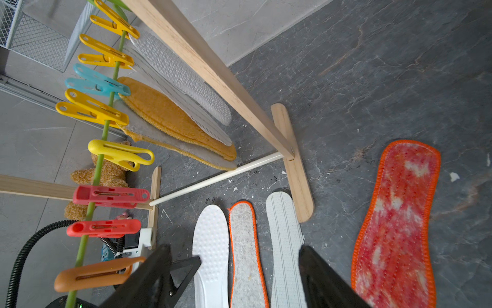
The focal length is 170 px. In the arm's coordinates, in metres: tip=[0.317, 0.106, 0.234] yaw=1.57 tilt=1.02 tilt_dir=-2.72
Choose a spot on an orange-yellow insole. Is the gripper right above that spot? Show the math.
Orange-yellow insole: pixel (173, 120)
Going straight down, the gripper lands at: (318, 244)
Gap right in the picture ≈ -0.132 m
Gap up in the picture ≈ 0.150 m
Picture right, in the arm's axes = (cos(yaw), sin(yaw)) = (cos(1.57), sin(1.57)) = (0.001, 1.000)
Picture up, in the arm's axes = (-sin(yaw), cos(yaw)) = (-1.000, 0.001)
Move = gap right * picture right + gap up * picture up = -0.132 * (0.001, 1.000) + 0.150 * (-1.000, 0.001) = (-0.150, -0.132) m
New position = tip + move = (0.317, 0.106) + (-0.150, -0.132) = (0.167, -0.026) m
Distance to move = sqrt((-0.150)^2 + (-0.132)^2) = 0.200 m
Lined up (within 0.02 m)? 0.200 >= 0.02, so no
